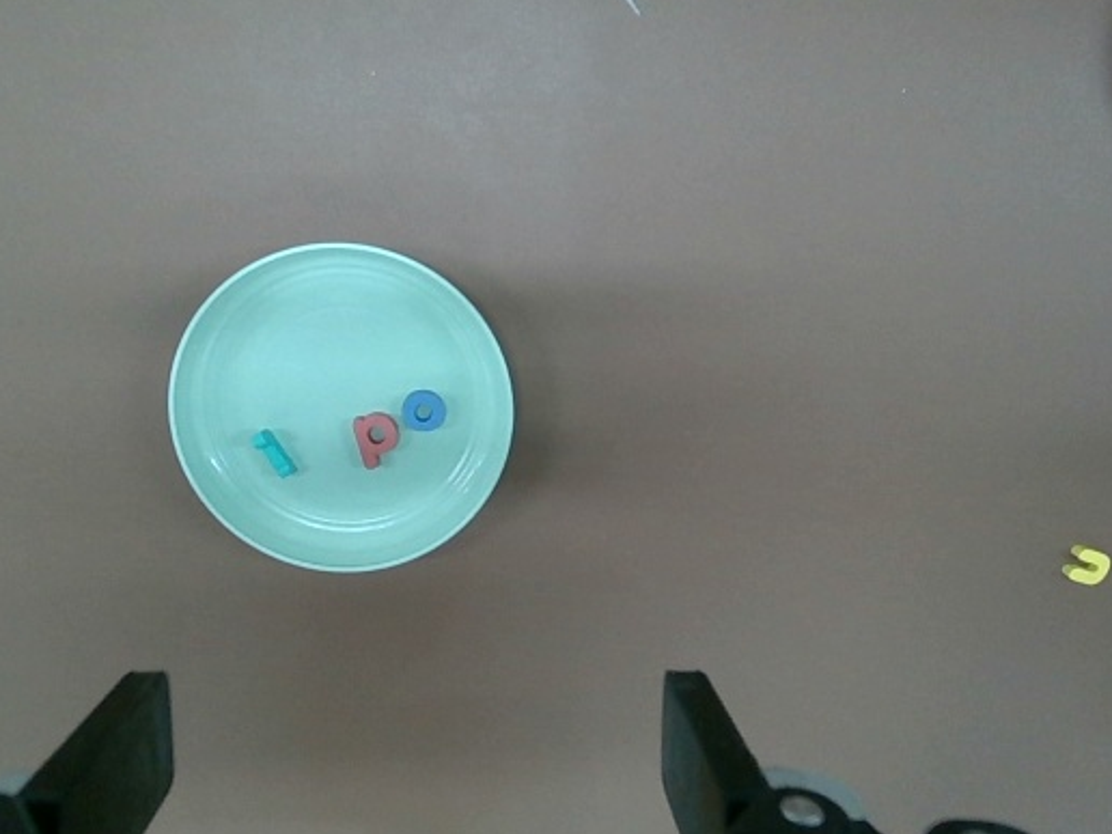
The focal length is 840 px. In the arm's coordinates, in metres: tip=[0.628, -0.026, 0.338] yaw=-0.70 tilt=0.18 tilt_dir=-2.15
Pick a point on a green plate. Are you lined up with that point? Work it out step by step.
Green plate: at (320, 337)
Where the gripper would land: (441, 329)
Gap right in the picture ~ -0.072 m
Gap up in the picture ~ -0.004 m
Picture right, in the arm's axes = (cos(yaw), sin(yaw)) = (cos(-0.70), sin(-0.70)) = (0.765, -0.644)
Picture up, in the arm's axes = (-sin(yaw), cos(yaw)) = (0.644, 0.765)
Move = gap right * picture right + gap up * picture up = -0.072 * (0.765, -0.644) + (-0.004) * (0.644, 0.765) = (-0.058, 0.043) m
Goal = tip + move = (0.628, -0.026) + (-0.058, 0.043) = (0.570, 0.017) m
Length of the move = sqrt((-0.058)**2 + 0.043**2) = 0.072 m
Lined up (within 0.02 m)? 0.072 >= 0.02, so no
